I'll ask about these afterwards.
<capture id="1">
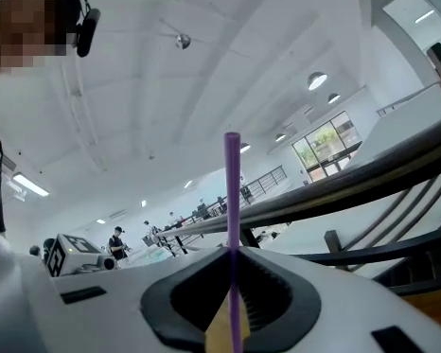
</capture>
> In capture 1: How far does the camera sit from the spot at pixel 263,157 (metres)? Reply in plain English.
Looks like 6.65 m.
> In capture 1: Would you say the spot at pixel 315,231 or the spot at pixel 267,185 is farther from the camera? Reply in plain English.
The spot at pixel 267,185, I'd say.
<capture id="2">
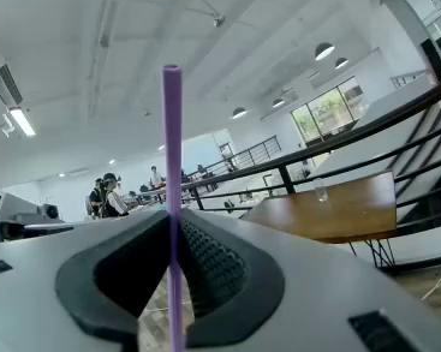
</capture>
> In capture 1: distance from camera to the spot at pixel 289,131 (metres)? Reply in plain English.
Depth: 6.38 m.
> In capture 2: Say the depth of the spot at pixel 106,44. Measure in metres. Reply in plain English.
Maybe 1.90 m.
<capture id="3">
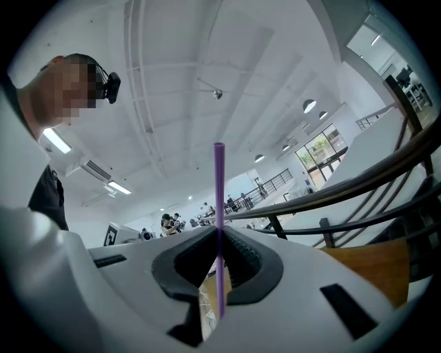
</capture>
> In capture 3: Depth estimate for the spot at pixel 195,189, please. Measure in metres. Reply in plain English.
Close to 5.51 m.
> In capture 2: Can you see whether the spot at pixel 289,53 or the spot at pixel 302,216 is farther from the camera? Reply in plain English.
I think the spot at pixel 289,53.
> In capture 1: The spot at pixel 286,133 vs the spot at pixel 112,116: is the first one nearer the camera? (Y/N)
N
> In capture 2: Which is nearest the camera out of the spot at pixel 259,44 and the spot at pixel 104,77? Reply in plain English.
Going with the spot at pixel 104,77.
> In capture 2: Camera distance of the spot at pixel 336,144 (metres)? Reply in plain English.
1.25 m or so.
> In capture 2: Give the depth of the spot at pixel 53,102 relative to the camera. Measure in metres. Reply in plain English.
2.59 m from the camera.
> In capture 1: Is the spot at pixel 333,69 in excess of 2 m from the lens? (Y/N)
Y
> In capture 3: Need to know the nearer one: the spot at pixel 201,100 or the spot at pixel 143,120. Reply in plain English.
The spot at pixel 143,120, I think.
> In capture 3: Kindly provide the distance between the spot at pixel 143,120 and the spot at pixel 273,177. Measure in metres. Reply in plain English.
Somewhere around 7.40 m.
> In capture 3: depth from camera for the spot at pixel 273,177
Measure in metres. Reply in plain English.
Close to 6.67 m.
